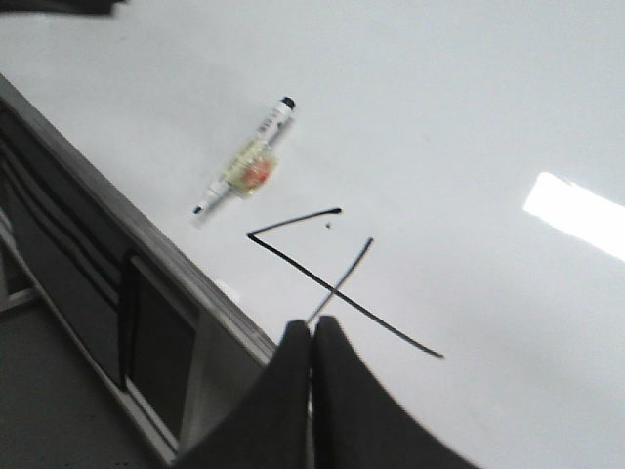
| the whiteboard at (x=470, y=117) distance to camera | 38.4 centimetres. |
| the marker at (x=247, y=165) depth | 40.5 centimetres. |
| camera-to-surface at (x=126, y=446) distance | 114.1 centimetres. |
